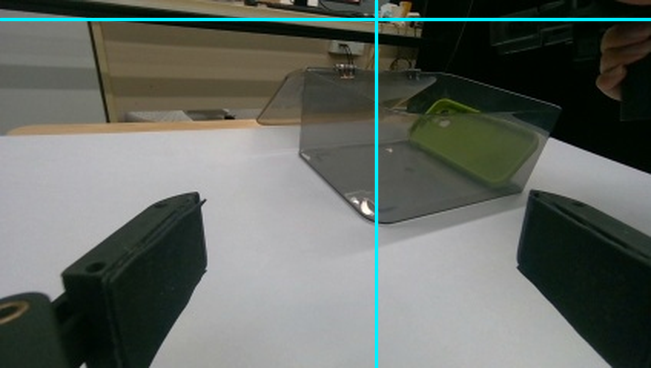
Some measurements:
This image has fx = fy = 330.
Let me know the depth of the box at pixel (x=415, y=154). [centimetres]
26.1 cm.

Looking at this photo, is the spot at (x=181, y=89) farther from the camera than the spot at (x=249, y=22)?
Yep.

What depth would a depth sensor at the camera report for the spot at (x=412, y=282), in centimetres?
22.7 cm.

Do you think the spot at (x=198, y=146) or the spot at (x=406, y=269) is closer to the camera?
The spot at (x=406, y=269).

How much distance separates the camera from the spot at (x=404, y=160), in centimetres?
25.9 cm.

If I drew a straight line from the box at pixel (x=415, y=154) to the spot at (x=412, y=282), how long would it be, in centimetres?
9.8 cm.

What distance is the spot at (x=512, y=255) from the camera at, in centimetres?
26.8 cm.

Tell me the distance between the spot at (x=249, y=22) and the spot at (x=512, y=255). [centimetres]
104.1 cm.

